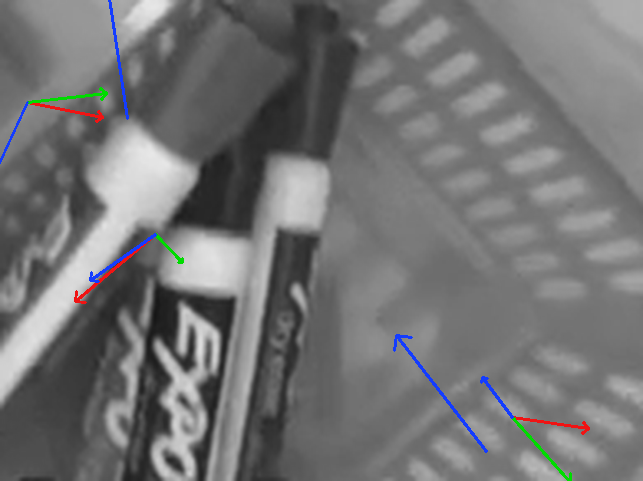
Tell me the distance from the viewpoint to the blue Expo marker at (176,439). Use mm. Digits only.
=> 194
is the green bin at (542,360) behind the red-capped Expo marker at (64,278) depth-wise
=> yes
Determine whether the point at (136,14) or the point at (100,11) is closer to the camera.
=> point at (136,14)
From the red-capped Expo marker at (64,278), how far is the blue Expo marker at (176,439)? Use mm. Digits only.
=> 37
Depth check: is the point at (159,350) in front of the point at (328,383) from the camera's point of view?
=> yes
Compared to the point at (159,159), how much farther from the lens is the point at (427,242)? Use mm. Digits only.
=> 57
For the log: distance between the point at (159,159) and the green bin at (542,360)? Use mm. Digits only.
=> 95
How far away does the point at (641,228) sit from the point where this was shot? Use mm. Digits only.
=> 191
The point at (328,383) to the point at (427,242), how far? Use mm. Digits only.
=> 36
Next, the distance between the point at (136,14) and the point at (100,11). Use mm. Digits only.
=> 59
